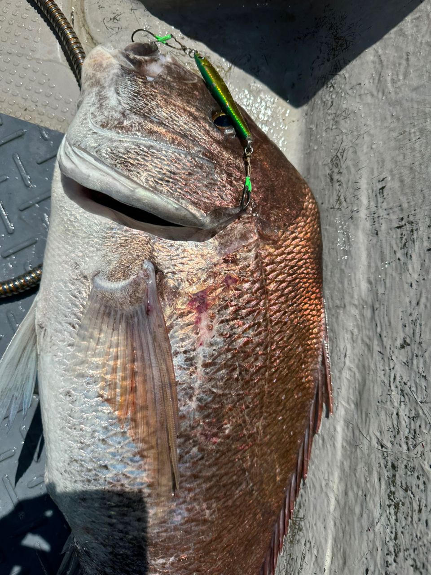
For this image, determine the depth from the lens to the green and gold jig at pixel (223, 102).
312 mm
